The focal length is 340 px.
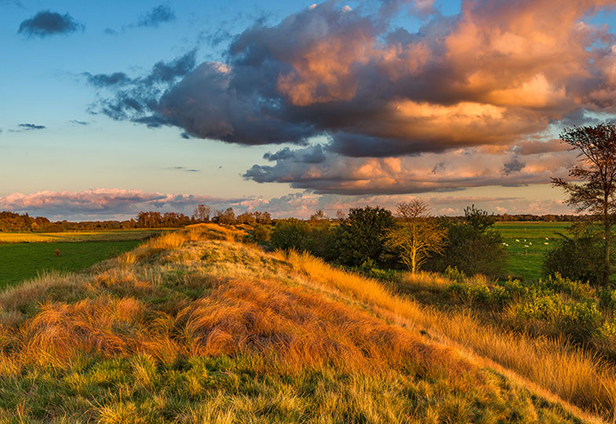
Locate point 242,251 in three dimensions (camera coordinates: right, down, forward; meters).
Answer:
(-4.53, 2.73, 23.64)

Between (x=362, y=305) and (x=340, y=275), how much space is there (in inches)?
266

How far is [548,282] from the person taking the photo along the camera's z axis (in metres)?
20.0

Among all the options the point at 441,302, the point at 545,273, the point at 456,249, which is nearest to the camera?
the point at 441,302

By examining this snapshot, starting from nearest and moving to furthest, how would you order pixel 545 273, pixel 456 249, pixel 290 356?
pixel 290 356 < pixel 545 273 < pixel 456 249

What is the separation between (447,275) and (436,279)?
9.96 ft

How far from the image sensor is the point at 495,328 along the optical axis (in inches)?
448

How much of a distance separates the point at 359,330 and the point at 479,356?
335 centimetres

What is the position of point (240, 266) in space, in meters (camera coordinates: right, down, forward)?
(-3.28, 2.65, 16.70)

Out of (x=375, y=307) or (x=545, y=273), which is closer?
(x=375, y=307)

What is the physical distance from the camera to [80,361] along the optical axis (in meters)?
5.23

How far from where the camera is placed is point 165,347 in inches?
224

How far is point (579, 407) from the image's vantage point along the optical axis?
648 cm

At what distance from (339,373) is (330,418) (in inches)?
52.0

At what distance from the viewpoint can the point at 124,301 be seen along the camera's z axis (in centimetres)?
745

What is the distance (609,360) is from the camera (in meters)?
9.28

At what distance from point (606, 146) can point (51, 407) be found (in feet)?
99.6

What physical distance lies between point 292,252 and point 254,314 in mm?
17657

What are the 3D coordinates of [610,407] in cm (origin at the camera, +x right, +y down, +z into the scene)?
(550, 355, 624)

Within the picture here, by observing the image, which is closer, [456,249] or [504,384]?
[504,384]

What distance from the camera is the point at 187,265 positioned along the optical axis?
47.0 feet

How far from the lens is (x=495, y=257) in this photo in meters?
32.0

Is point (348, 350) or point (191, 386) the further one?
point (348, 350)
